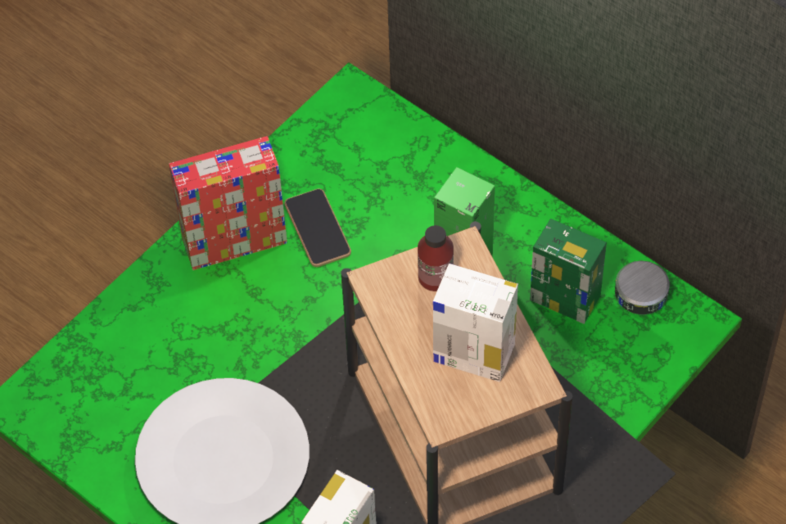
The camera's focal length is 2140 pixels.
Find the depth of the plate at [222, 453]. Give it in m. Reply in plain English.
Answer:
Looks like 3.27 metres.
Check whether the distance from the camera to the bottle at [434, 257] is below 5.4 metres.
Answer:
yes
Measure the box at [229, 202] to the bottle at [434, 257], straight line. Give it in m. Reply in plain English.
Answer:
Just about 0.46 metres.
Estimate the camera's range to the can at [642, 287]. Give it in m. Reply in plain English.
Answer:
The depth is 3.39 metres.
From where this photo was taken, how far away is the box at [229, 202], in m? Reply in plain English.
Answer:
Roughly 3.35 metres from the viewpoint.
